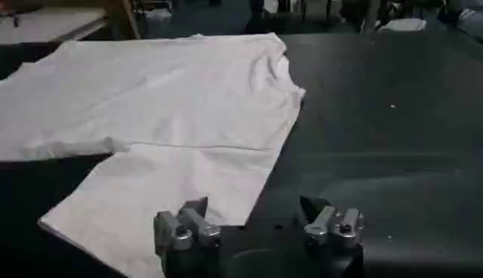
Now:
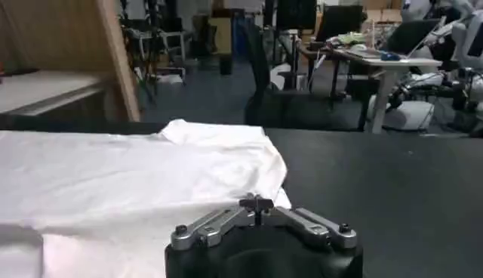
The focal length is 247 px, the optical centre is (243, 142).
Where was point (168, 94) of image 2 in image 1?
[159, 28]
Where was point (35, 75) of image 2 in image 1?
[42, 11]
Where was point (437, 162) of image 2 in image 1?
[391, 46]
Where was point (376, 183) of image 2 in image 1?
[347, 59]
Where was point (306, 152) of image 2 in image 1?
[300, 47]
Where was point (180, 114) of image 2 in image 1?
hidden
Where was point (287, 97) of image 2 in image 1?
[282, 19]
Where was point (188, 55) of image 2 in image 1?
out of view
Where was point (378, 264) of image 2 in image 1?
[340, 90]
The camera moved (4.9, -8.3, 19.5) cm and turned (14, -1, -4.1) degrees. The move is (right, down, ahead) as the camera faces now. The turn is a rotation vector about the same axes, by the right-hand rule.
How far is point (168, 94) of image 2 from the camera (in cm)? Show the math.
In image 1: (159, 28)
Lens distortion: small
Without the rotation = (159, 28) rotated by (-14, 1, 4.1) degrees = (176, 90)
Parallax in x = 176 − 168 = 8 px, too small to triangulate
Estimated depth ≈ 385.7 cm
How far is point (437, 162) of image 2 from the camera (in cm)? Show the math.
In image 1: (391, 46)
Lens distortion: small
Without the rotation = (391, 46) rotated by (-14, 1, 4.1) degrees = (392, 120)
Parallax in x = 392 − 437 = -45 px
Pixels from centre = 392 − 243 = 149 px
Depth = (focal length × move right − pixels from centre × move ahead) / parallax = (247 × 4.9 − 149 × 19.5) / (-45) = (1210.3 − 2905.5) / (-45) = -1695.2 / (-45) = 37.7 cm
